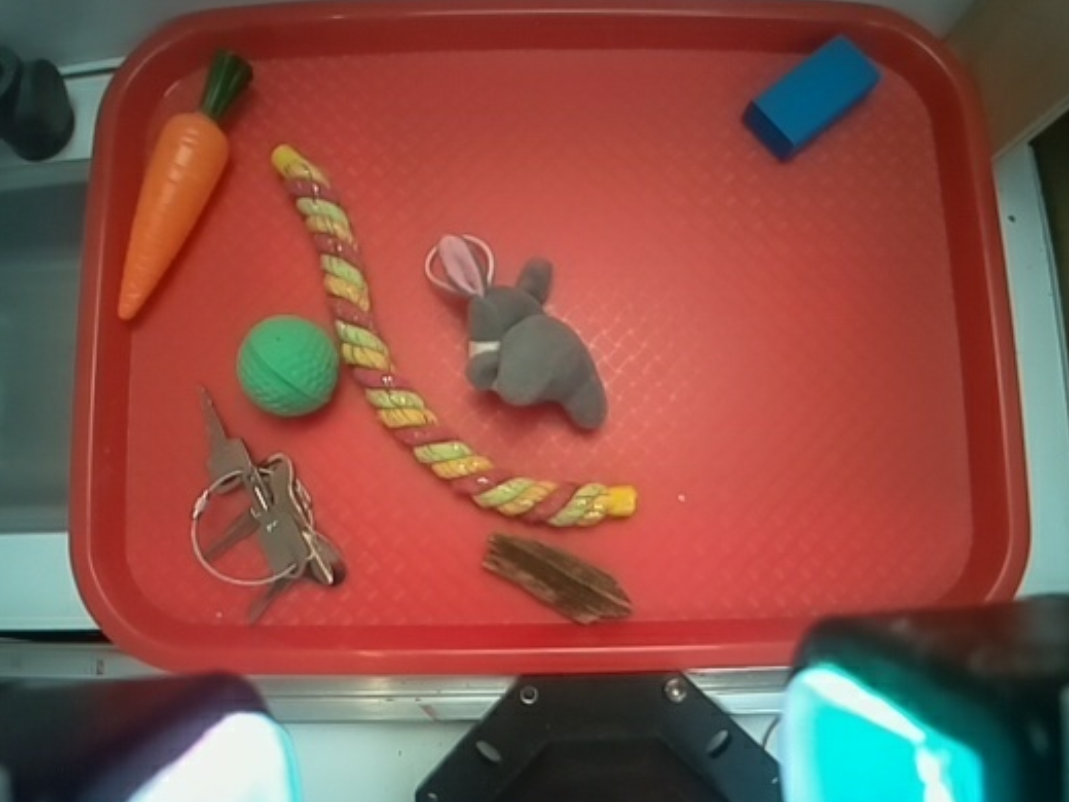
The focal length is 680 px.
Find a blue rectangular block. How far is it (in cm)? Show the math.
Pixel: (811, 95)
Endpoints: (791, 71), (833, 124)
Size in pixels = √((833 - 791)² + (124 - 71)²) = 68 px
True size ≈ 3.2 cm
Depth = focal length · true size / size in pixels = 680 · 3.2 / 68 = 32.0 cm
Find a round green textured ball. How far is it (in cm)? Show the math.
Pixel: (286, 367)
Endpoints: (237, 366), (338, 366)
Size in pixels = 338 - 237 = 101 px
True size ≈ 3.9 cm
Depth = focal length · true size / size in pixels = 680 · 3.9 / 101 = 26.3 cm
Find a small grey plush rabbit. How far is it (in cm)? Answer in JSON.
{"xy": [521, 342], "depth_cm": 26.4}
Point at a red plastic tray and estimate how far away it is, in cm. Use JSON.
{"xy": [860, 406], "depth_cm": 30.3}
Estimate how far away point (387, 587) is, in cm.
29.0
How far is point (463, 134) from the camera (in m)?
0.308
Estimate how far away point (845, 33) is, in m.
0.305
